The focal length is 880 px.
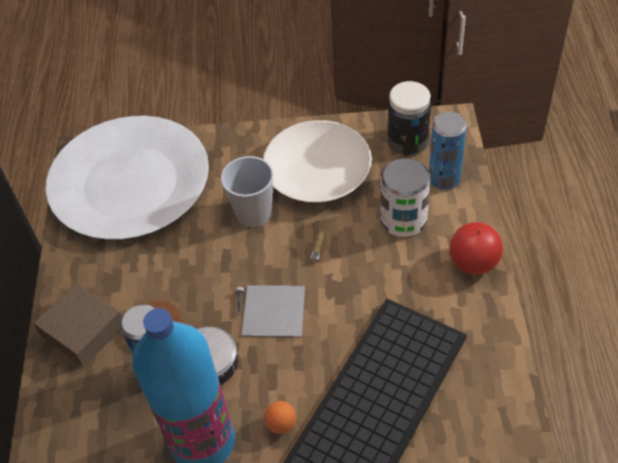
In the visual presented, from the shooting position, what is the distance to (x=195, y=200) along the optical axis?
142.4 centimetres

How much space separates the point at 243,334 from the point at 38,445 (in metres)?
0.316

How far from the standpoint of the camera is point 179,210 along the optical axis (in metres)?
1.418

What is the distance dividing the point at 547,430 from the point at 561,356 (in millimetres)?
1168

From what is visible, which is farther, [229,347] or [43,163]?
[43,163]

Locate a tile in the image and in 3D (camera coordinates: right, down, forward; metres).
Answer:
(273, 311), at (-0.052, 0.118, 1.313)

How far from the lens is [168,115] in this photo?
291.3 cm

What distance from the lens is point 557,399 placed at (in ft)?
7.283

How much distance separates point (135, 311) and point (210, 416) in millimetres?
189

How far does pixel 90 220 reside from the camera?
142.9 cm

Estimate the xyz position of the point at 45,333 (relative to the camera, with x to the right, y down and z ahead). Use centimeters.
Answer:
(-37.6, 14.5, 127.8)

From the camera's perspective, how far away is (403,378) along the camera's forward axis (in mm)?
1220

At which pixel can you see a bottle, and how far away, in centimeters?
(182,390), 99.5 centimeters

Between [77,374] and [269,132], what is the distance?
529mm

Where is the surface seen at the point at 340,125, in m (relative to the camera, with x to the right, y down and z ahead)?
(0.053, -0.178, 1.491)

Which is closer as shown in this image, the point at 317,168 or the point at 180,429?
the point at 180,429

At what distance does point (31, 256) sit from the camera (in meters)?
1.763

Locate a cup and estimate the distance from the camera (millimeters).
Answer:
(247, 182), 1417 millimeters

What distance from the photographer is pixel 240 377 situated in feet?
4.115

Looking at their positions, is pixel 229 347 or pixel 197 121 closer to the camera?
pixel 229 347

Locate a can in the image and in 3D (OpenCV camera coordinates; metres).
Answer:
[404, 197], at (0.140, -0.051, 1.302)
